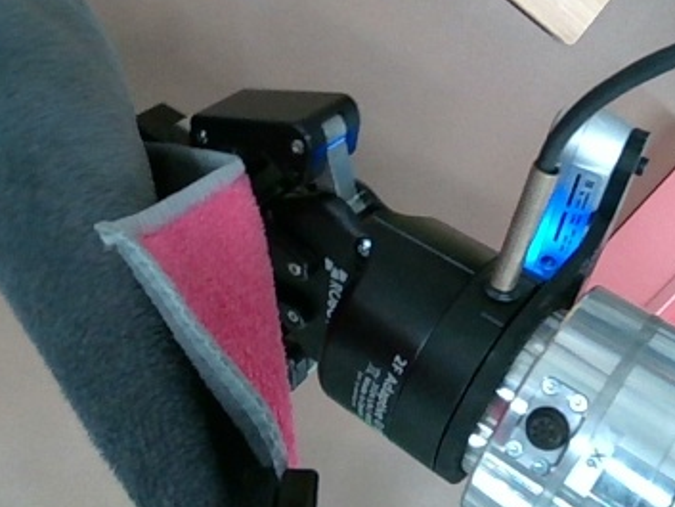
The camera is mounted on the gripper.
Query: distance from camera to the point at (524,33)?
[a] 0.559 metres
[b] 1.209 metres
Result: a
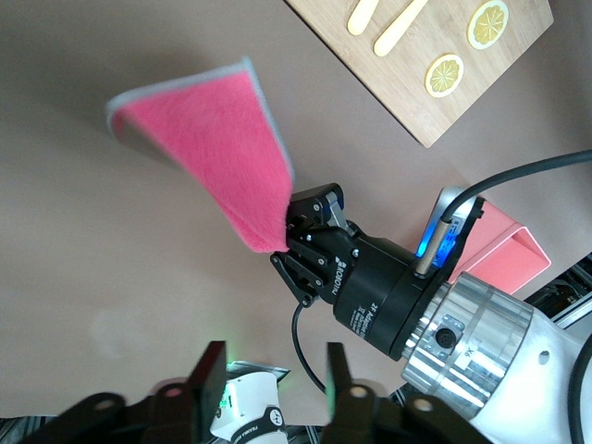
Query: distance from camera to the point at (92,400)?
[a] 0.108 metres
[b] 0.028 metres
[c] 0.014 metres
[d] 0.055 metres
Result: a
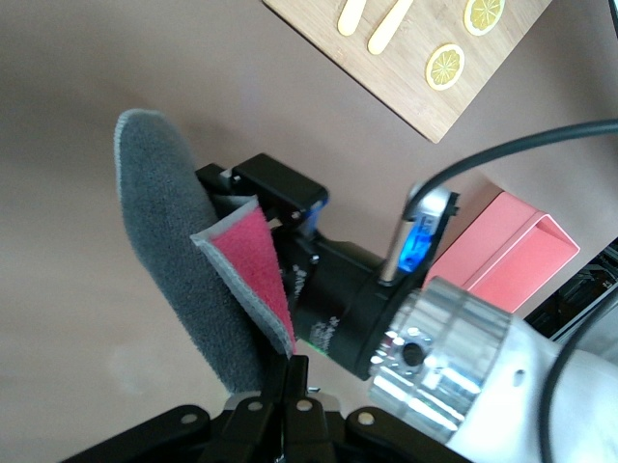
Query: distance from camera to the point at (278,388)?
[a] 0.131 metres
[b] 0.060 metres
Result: a
